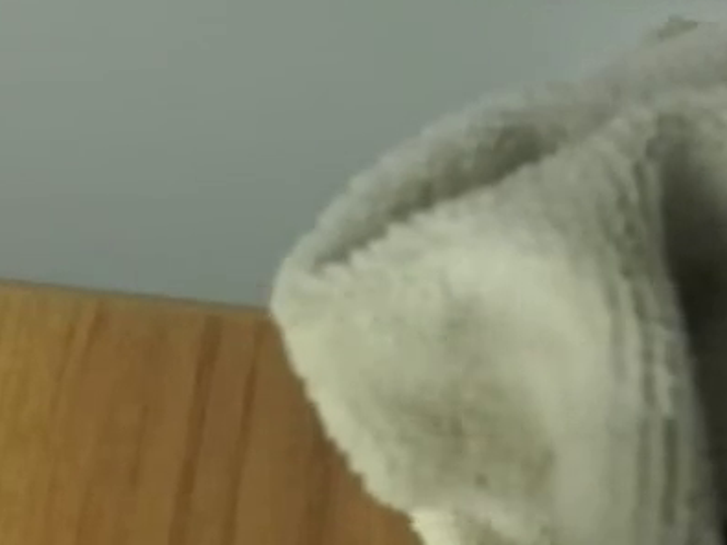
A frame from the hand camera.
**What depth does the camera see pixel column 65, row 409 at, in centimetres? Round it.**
19 centimetres

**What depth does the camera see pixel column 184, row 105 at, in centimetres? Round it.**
67 centimetres

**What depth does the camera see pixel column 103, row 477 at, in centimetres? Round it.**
19 centimetres

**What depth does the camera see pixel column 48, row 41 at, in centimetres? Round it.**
69 centimetres

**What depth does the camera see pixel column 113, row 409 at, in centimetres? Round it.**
19 centimetres

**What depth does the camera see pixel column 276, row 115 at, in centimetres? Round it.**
67 centimetres

